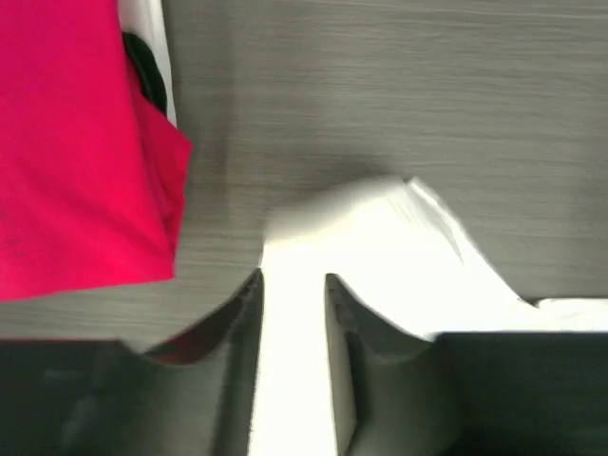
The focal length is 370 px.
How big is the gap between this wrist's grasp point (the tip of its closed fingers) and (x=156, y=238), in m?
0.122

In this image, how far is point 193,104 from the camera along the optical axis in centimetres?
30.1

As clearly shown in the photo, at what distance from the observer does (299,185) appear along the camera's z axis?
311mm

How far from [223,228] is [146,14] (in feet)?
0.529

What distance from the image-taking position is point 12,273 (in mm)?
217

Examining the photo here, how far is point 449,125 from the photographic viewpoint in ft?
0.995

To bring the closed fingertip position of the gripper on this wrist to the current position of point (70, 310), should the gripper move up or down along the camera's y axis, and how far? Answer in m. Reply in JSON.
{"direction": "down", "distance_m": 0.052}

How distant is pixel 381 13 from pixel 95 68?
21.4 centimetres

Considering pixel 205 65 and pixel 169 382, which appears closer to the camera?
pixel 169 382

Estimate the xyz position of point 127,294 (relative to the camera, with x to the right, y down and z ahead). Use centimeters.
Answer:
(-15.5, 5.6, 32.4)

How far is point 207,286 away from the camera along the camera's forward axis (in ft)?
1.061

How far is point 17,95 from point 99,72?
42 millimetres

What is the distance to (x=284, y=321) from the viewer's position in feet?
1.030

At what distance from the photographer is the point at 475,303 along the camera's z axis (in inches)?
12.15

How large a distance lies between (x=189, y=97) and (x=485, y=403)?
0.314 m

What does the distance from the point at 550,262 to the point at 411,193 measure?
0.454 ft

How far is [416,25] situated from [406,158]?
0.340ft

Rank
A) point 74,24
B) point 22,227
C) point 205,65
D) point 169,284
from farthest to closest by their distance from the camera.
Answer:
point 169,284
point 205,65
point 22,227
point 74,24

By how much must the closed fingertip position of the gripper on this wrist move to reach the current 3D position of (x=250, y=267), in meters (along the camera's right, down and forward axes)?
(-0.043, 0.014, 0.172)

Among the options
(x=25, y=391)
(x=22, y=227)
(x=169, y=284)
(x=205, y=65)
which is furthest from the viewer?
(x=169, y=284)

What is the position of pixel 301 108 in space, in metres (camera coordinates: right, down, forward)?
(-0.003, -0.098, 0.301)

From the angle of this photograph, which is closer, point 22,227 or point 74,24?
point 74,24

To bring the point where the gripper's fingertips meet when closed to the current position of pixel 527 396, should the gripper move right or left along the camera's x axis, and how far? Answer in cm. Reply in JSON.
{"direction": "right", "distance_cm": 2.2}

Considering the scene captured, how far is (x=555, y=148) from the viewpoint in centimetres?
30.7

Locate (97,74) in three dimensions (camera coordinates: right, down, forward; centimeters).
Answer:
(-10.8, -8.1, 19.1)

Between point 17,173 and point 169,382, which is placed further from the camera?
point 17,173

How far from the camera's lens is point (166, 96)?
24.4 centimetres
